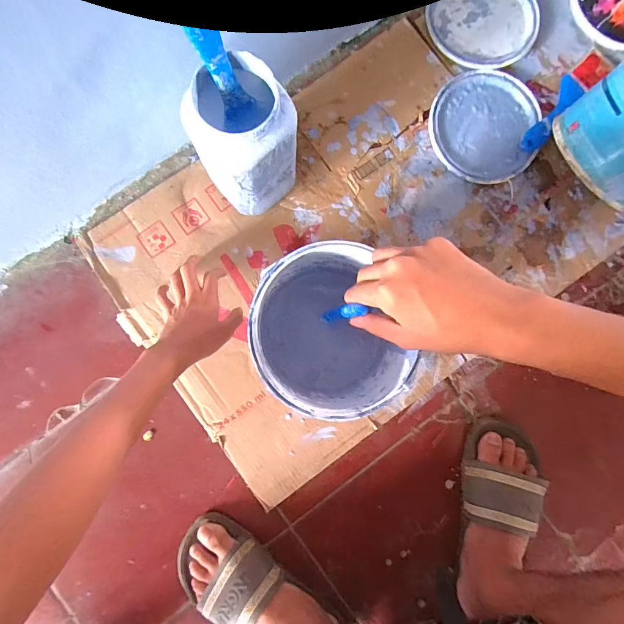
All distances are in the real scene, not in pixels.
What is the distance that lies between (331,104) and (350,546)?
0.68m

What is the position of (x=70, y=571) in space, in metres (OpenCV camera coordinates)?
(-0.344, 0.369, 0.515)

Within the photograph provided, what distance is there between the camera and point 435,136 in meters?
0.57

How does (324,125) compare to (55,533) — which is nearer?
(55,533)

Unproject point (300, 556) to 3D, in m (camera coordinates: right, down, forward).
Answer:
(-0.017, 0.364, 0.539)

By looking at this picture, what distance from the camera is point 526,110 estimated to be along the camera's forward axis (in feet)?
1.91

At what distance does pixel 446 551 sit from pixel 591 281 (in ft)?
1.58

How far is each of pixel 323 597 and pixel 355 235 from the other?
1.785 feet

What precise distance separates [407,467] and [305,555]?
201 mm

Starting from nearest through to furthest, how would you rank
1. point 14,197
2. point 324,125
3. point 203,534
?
point 14,197 → point 203,534 → point 324,125

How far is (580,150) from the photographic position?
19.04 inches

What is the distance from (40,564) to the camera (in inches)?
9.65

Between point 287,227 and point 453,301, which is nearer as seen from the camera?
point 453,301

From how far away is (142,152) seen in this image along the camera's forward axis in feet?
1.65

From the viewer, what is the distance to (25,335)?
0.53 metres

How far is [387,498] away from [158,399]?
1.258 ft

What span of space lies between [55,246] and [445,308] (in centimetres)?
55.5

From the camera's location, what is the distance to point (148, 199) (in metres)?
0.54

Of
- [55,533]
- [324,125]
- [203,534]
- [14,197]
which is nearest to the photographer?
[55,533]

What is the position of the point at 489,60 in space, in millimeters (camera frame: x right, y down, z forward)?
(282, -400, 575)

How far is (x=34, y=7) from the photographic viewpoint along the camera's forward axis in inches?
10.80

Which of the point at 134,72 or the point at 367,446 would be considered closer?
the point at 134,72

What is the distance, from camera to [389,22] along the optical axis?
1.937 ft
